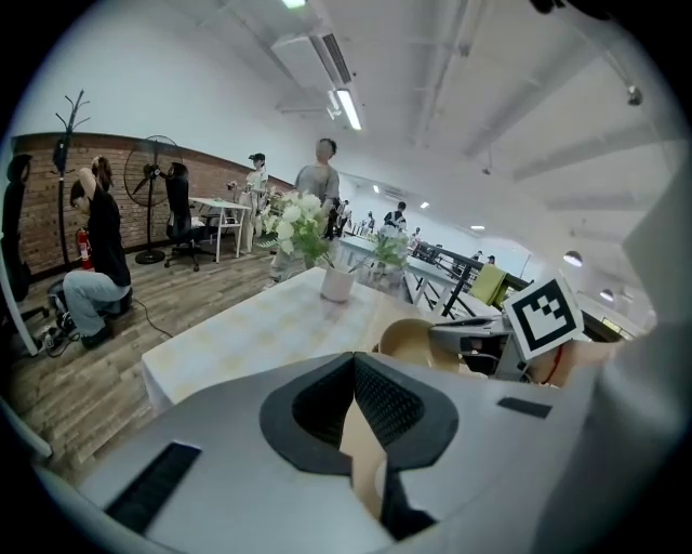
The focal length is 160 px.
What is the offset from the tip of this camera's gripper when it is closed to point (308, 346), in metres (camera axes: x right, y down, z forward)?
(-0.080, 0.076, 0.162)

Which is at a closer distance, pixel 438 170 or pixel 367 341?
pixel 367 341

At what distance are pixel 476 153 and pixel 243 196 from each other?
4746 millimetres

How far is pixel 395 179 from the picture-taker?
3664 millimetres

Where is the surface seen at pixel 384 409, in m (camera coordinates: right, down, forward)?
(0.019, 0.072, 0.071)

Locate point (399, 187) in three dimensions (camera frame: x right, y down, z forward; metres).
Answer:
(1.258, -2.175, 3.716)

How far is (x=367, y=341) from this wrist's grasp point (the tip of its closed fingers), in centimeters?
24.4

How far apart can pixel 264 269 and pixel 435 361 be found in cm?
228.7

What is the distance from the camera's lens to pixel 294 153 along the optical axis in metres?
3.183

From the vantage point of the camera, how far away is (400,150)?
337.5cm

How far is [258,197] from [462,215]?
14.548 ft

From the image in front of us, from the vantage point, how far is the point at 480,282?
3.602ft

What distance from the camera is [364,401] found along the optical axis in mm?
86

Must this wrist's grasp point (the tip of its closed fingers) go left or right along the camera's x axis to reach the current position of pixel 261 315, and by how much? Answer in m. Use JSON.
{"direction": "left", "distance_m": 0.186}

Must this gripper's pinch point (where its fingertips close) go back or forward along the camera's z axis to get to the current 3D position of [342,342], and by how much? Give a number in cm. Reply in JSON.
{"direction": "forward", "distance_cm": 20.1}

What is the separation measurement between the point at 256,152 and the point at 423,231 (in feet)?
15.632

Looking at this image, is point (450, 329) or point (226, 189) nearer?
point (450, 329)

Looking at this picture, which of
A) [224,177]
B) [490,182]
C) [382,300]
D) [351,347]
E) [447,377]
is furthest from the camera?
[490,182]

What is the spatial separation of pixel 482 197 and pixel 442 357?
4.796m

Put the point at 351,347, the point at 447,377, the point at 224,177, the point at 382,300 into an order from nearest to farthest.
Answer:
the point at 447,377
the point at 351,347
the point at 382,300
the point at 224,177

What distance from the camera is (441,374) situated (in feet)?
0.231

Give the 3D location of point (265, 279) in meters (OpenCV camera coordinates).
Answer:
(-1.031, 0.065, 1.881)

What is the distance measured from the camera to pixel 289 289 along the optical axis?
1.416ft

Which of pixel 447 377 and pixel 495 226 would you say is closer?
pixel 447 377

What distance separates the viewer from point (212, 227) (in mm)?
1610

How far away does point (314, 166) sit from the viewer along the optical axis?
55.18 inches

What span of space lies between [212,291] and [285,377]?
5.952 ft
